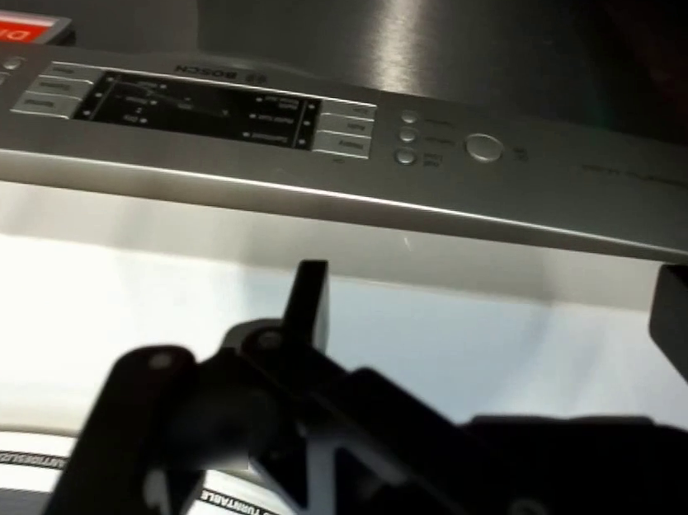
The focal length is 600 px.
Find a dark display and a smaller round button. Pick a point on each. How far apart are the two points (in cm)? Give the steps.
Dark display: at (134, 100), depth ≈ 31.4 cm
Smaller round button: at (406, 155), depth ≈ 30.8 cm
Offset across the image ≈ 14.4 cm
Depth offset = 31.4 - 30.8 = 0.6 cm
Straight-line distance = sqrt(offset across the image^2 + depth offset^2) = sqrt(14.4^2 + 0.6^2) = 14.4 cm
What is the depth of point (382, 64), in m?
0.412
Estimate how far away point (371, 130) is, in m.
0.318
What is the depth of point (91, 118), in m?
0.302
